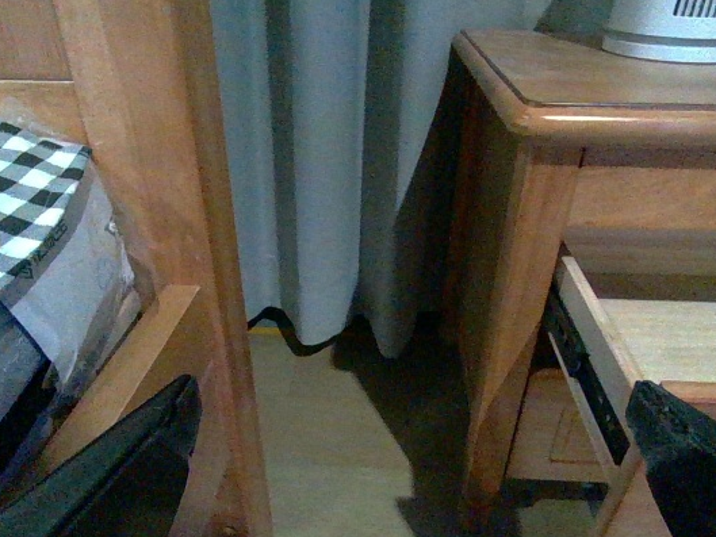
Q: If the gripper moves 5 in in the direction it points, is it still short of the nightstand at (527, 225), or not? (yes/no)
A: yes
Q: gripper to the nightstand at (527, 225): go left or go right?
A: right
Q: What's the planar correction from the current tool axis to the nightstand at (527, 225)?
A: right 4.5 in, down 3.7 in
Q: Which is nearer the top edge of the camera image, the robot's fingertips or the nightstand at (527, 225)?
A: the nightstand at (527, 225)
